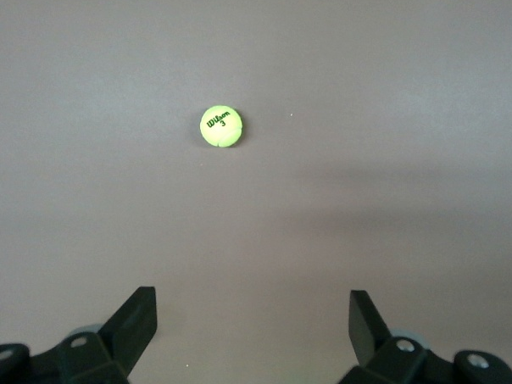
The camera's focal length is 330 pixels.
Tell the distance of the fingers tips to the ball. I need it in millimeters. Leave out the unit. 398
